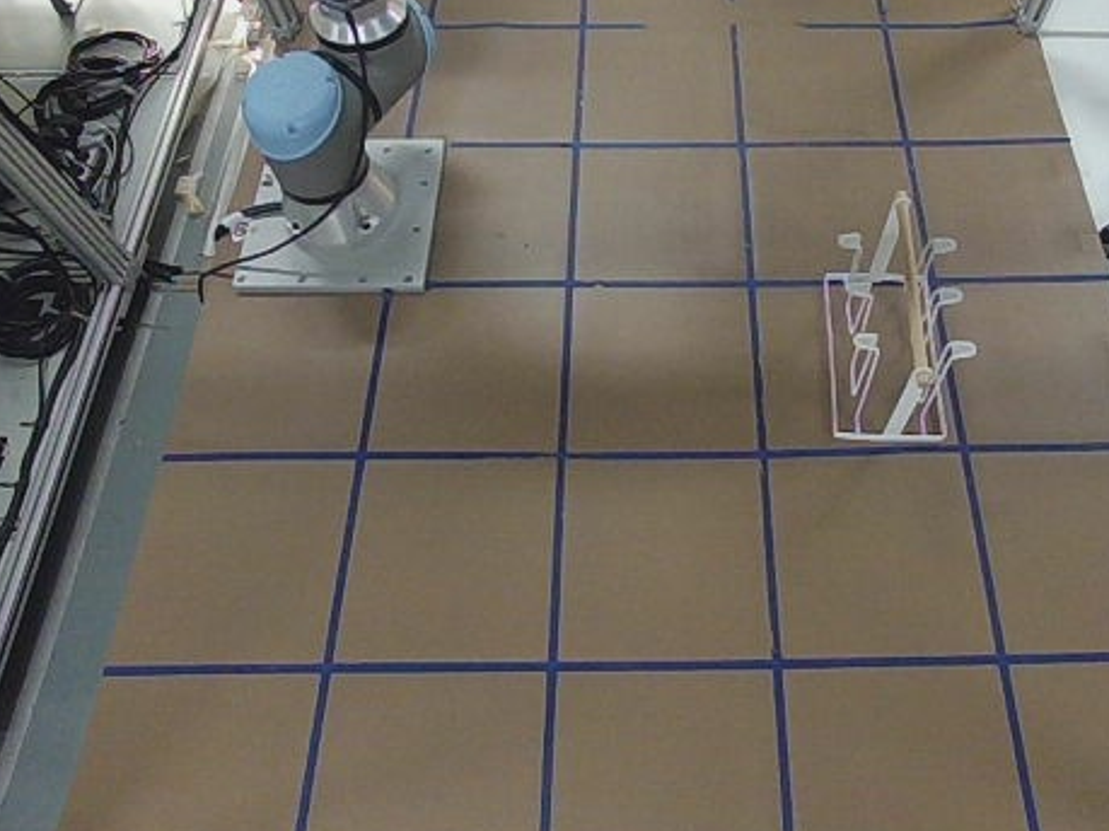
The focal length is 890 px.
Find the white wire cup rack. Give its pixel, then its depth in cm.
(890, 358), 111.8 cm
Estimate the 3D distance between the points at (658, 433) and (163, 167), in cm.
166.4
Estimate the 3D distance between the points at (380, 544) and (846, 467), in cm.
54.5
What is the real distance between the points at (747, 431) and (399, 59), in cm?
62.5
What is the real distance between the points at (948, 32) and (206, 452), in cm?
121.9
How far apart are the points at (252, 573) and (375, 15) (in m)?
0.655
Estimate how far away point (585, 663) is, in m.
0.950
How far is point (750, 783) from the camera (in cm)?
88.9
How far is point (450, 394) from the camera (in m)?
1.105
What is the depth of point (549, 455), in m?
1.060
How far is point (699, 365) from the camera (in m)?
1.120
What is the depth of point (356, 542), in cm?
101.3
